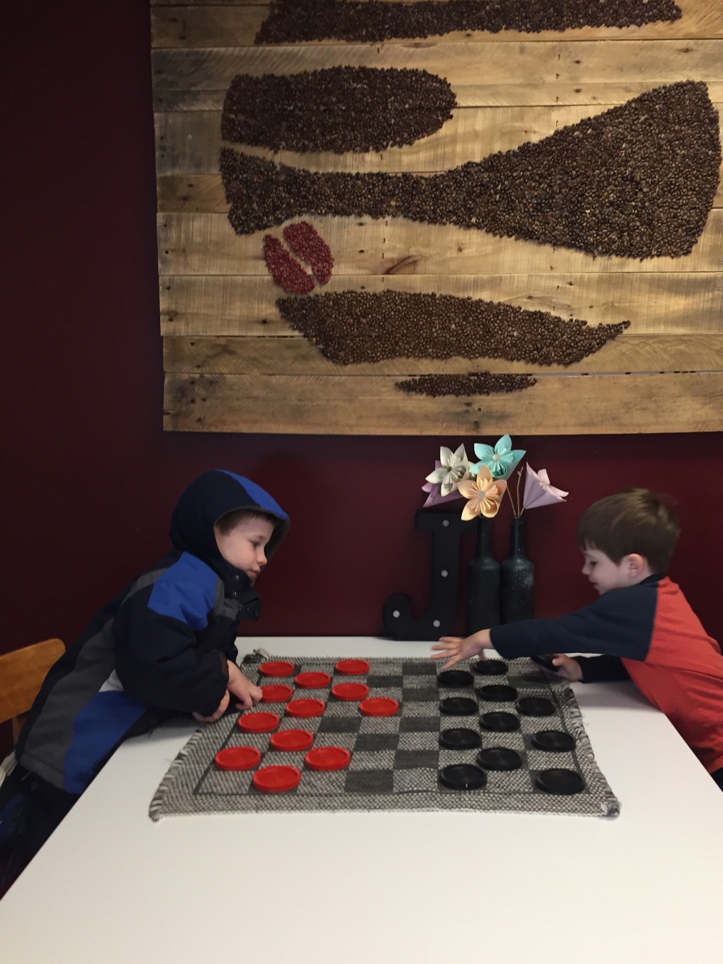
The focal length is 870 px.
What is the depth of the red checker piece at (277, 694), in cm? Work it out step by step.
Edge pixels: (261, 693), (293, 692)
Real size ≈ 4.9 cm
Size in pixels = √((293 - 261)² + (693 - 692)²) = 32 px
Distance = focal length · real size / size in pixels = 870 · 4.9 / 32 = 133.2 cm
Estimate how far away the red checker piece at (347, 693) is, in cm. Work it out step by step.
Edge pixels: (330, 691), (369, 691)
Real size ≈ 6.0 cm
Size in pixels = 369 - 330 = 39 px
Distance = focal length · real size / size in pixels = 870 · 6.0 / 39 = 133.8 cm
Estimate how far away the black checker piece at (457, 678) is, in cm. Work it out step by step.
Edge pixels: (437, 678), (473, 678)
Real size ≈ 6.0 cm
Size in pixels = 473 - 437 = 36 px
Distance = focal length · real size / size in pixels = 870 · 6.0 / 36 = 145.0 cm
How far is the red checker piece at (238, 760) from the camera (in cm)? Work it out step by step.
Edge pixels: (214, 758), (261, 758)
Real size ≈ 6.0 cm
Size in pixels = 261 - 214 = 47 px
Distance = focal length · real size / size in pixels = 870 · 6.0 / 47 = 111.1 cm
